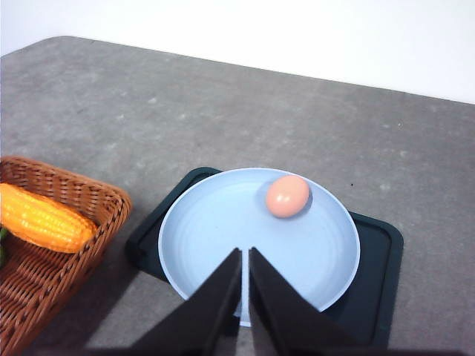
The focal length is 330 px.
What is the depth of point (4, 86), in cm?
65.4
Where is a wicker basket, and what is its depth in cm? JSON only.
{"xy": [40, 277], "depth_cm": 32.5}
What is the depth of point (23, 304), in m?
0.304
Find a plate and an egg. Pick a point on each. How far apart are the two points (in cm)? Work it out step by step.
Plate: at (221, 214), depth ≈ 38.5 cm
Egg: at (287, 194), depth ≈ 36.3 cm
Offset in the image plane ≈ 7.7 cm
Depth offset = 38.5 − 36.3 = 2.2 cm
Straight-line distance = √(offset in the image plane² + depth offset²) = √(7.7² + 2.2²) = 8.0 cm
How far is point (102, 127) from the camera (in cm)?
54.3
